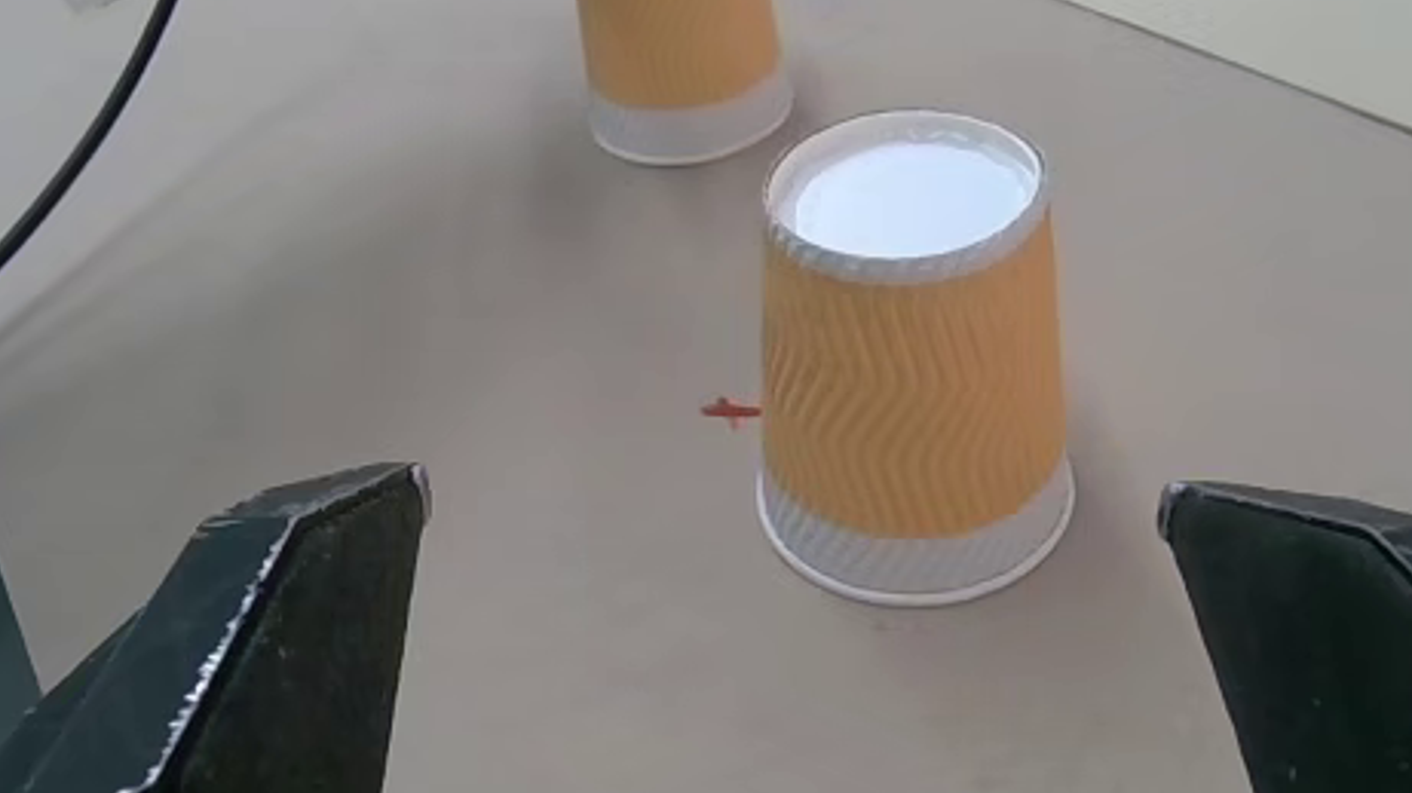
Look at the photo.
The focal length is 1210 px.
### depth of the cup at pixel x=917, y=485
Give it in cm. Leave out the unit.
23.7

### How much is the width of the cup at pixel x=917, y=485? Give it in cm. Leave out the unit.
5.8

